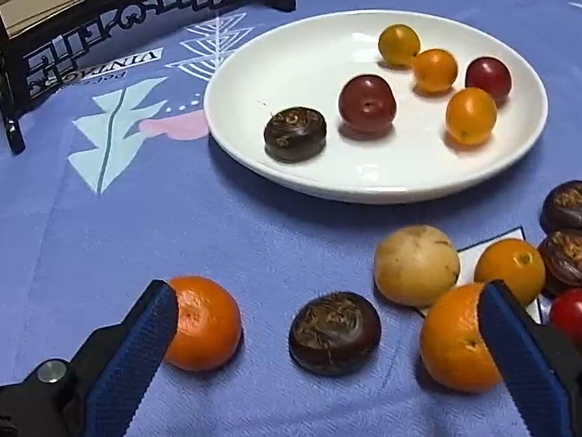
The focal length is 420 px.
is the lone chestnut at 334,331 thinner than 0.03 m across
Nope
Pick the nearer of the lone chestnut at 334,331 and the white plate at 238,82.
The lone chestnut is closest.
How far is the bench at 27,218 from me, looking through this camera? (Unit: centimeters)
Looks like 26.3 cm.
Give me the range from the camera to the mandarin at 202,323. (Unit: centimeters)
Around 16.6 cm.
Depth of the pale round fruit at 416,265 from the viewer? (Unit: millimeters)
Estimated at 183 mm.
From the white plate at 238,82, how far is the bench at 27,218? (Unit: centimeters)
~20.5 cm
